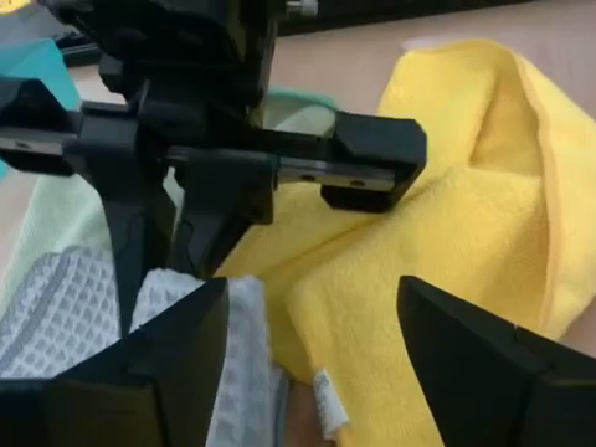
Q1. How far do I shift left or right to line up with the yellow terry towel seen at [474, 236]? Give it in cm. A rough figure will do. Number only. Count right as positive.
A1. +7

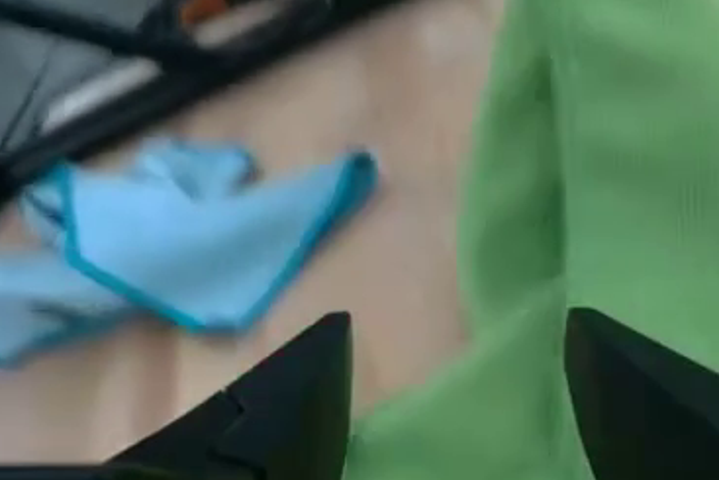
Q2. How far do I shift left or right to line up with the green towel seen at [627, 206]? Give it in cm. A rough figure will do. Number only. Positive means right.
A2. +7

